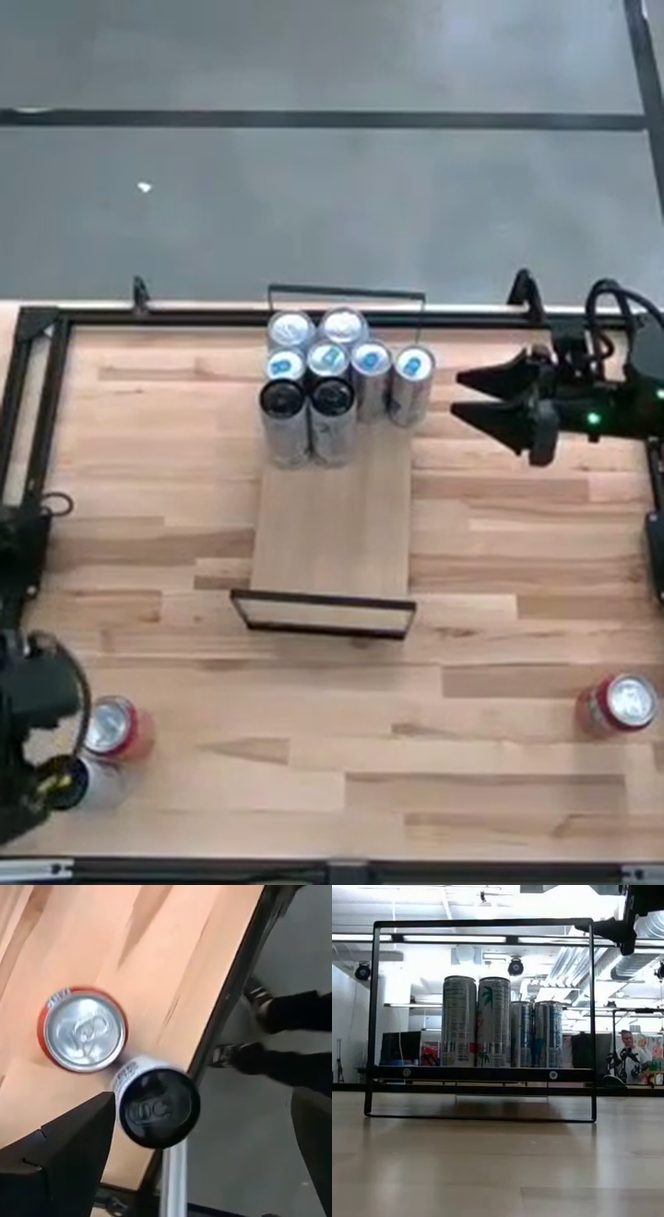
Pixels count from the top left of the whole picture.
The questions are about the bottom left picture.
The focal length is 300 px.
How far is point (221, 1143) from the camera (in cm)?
129.3
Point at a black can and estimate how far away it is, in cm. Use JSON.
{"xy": [158, 1106], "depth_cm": 19.6}
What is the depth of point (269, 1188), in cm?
140.8
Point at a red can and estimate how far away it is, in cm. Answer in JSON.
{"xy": [83, 1031], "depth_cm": 20.4}
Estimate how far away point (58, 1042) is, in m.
0.202
